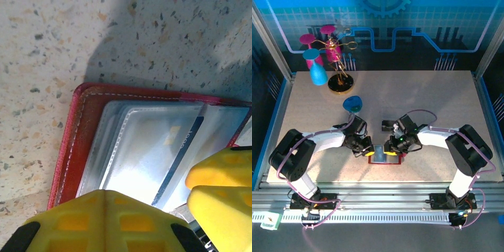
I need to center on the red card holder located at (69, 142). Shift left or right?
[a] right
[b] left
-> [b] left
